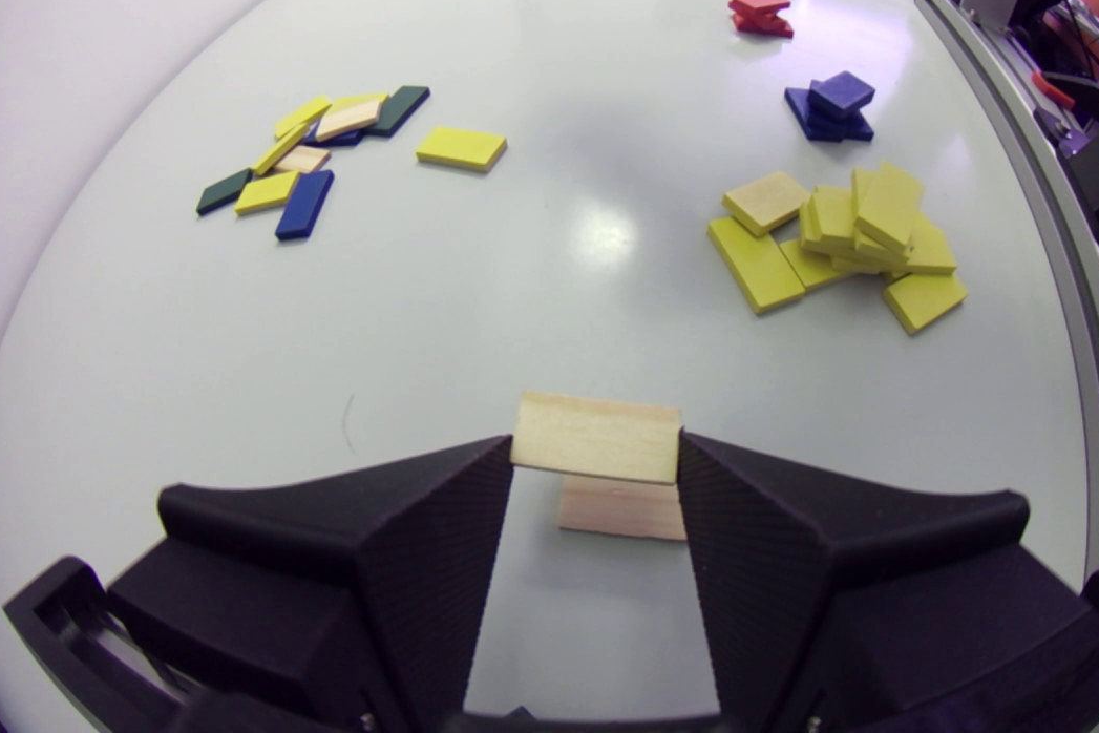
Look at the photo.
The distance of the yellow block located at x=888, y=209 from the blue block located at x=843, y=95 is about 9.4 cm.
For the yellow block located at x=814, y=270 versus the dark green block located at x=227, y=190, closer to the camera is the yellow block.
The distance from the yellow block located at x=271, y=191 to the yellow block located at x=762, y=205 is 24.7 cm.
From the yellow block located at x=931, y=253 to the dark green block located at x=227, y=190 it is 37.2 cm.
